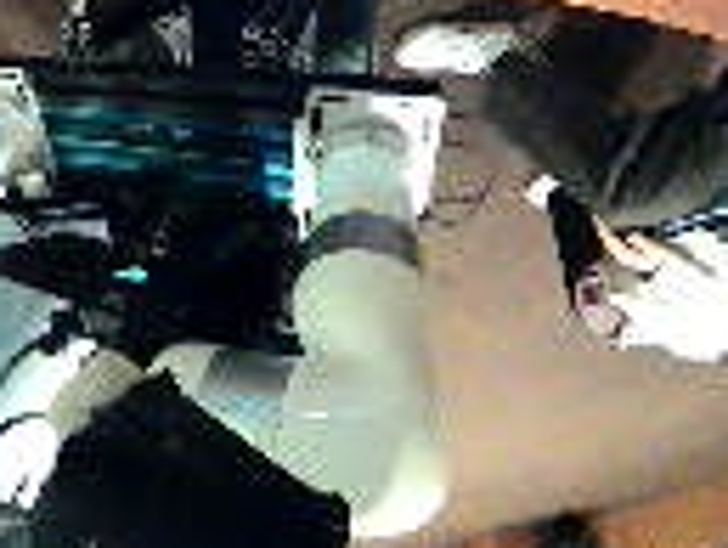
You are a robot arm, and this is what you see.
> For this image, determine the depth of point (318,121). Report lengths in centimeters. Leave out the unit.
39.7
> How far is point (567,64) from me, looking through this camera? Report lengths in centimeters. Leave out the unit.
101.7
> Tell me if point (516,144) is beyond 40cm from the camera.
yes
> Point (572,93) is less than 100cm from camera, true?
yes
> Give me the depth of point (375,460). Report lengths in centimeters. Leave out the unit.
21.5
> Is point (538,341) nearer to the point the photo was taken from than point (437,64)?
no
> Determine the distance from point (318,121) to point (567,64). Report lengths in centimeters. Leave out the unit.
92.5
